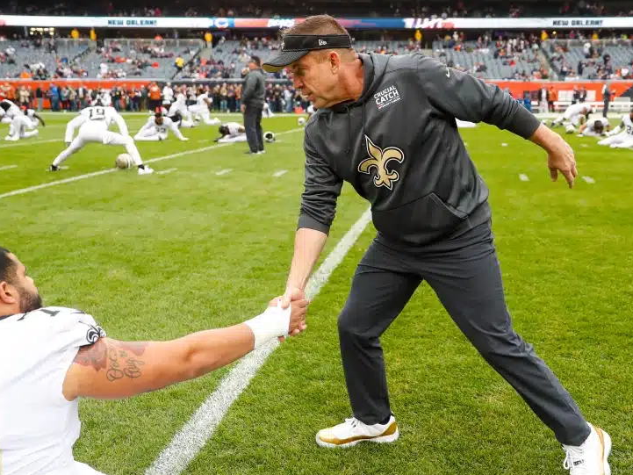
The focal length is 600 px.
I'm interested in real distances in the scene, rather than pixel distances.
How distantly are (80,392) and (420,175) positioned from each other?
5.41 feet

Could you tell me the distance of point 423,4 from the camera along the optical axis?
63.1 m

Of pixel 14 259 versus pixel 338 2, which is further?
pixel 338 2

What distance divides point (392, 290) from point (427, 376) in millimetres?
1188

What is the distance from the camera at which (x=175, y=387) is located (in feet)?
12.6

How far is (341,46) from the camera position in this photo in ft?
8.57

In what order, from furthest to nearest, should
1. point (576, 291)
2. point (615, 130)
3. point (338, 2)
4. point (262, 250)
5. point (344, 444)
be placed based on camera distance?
point (338, 2) → point (615, 130) → point (262, 250) → point (576, 291) → point (344, 444)

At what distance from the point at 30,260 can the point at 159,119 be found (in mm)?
13275

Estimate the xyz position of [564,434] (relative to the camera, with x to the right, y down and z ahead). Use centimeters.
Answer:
(114, 90, 278)

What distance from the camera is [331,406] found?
11.8 feet

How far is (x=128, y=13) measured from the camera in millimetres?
62323

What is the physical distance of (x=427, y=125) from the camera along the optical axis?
2.66 meters

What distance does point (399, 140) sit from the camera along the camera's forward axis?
8.65ft

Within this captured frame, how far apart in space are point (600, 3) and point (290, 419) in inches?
2655

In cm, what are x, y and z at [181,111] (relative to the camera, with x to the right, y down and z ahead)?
(-541, -502, 2409)

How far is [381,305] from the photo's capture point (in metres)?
3.02

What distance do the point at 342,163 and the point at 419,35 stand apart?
6017 cm

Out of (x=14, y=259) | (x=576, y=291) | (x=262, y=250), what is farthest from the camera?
(x=262, y=250)

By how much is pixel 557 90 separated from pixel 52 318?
4494 centimetres

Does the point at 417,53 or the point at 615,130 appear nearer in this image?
the point at 417,53

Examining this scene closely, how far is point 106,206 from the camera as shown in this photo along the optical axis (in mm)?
9611

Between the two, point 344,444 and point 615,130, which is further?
point 615,130

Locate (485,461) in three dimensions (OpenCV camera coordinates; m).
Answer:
(0.86, 1.13, 3.06)
